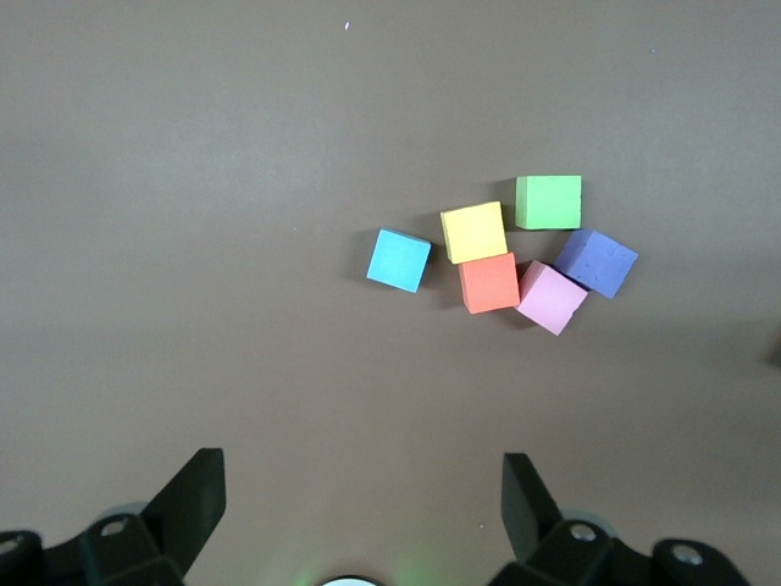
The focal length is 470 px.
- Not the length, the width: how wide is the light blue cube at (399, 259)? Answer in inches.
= 2.4
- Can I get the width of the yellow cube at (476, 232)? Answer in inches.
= 2.7
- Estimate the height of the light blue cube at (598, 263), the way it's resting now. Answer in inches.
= 2.3
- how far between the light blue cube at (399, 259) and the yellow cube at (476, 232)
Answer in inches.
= 3.7
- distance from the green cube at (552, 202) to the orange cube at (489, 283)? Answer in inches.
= 4.5
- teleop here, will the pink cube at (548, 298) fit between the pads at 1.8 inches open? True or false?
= False
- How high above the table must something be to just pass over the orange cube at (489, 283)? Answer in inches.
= 2.3
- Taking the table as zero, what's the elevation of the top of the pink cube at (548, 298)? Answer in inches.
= 2.3
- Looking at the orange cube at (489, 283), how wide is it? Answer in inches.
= 2.6
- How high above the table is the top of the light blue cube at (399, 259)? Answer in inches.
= 2.3
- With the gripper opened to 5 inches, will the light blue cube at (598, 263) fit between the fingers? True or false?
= True
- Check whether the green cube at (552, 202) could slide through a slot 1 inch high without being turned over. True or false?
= False
